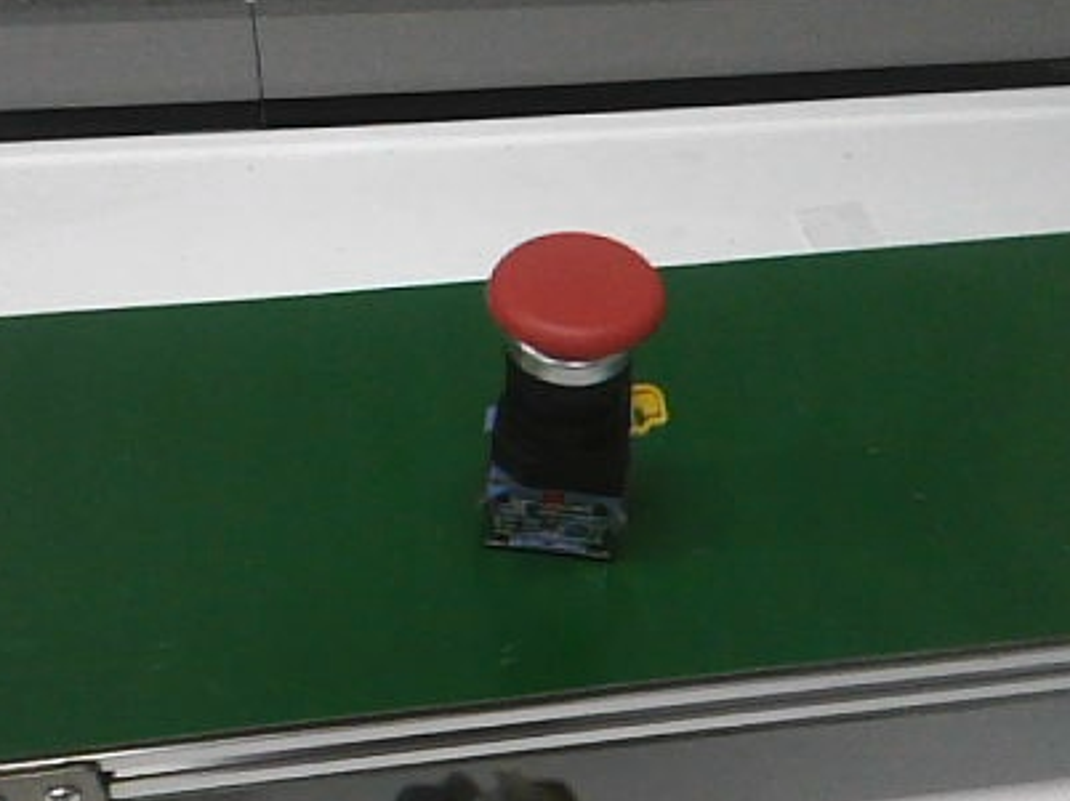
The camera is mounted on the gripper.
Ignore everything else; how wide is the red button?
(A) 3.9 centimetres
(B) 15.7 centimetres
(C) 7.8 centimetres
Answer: A
